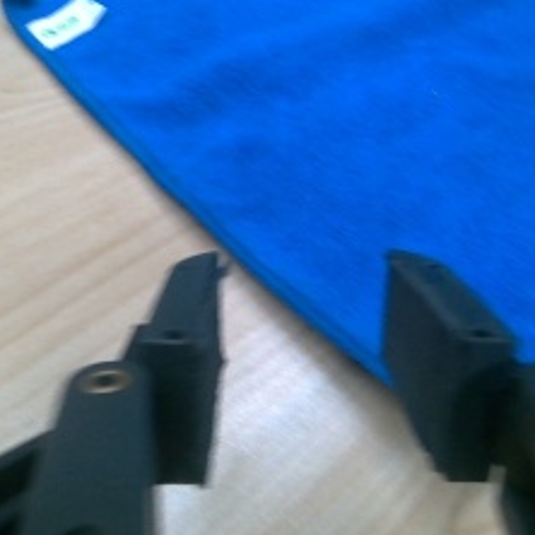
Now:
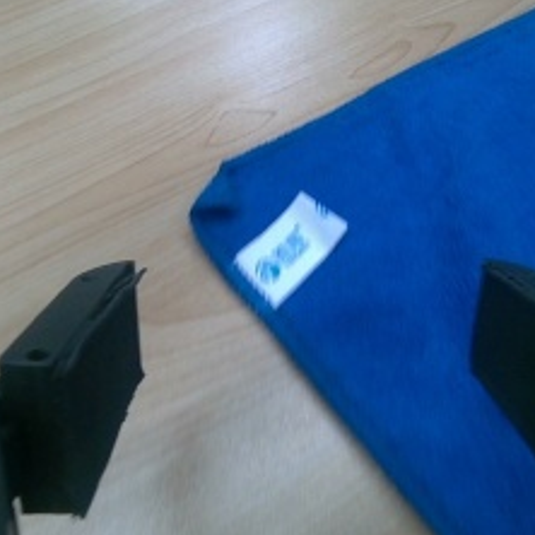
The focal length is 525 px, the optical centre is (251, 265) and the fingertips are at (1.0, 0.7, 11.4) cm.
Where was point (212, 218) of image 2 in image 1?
[15, 1]
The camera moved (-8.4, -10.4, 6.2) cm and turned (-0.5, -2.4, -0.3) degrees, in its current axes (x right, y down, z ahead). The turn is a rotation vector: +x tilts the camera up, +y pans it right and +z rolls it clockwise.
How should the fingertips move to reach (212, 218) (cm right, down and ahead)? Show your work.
Same point in image 1: (15, 1)
Lens distortion: small
Corrected for the turn = (15, 1) rotated by (0.5, 2.4, 0.3) degrees = (41, -1)
Parallax in y = -1 − 218 = -219 px
Pixels from centre = -1 − 265 = -266 px
Depth = (focal length × move down − pixels from centre × move ahead) ÷ parallax = (525 × (-10.4) − (-266) × 6.2) ÷ (-219) = (-5460 − (-1649.2)) ÷ (-219) = -3810.8 ÷ (-219) = 17.4 cm
Right of the camera = (x − centre x) × depth ÷ focal length = (212 − 251) × 17.4 ÷ 525 = -1.3 cm
Down from the camera = (y − centre y) × depth ÷ focal length = (218 − 265) × 17.4 ÷ 525 = -1.6 cm
From the fingertips = (right, down, depth) − fingertips = (-1.3, -1.6, 17.4) − (1.0, 0.7, 11.4) = (-2.3, -2.3, 6.0) cm
Between the fingers? no
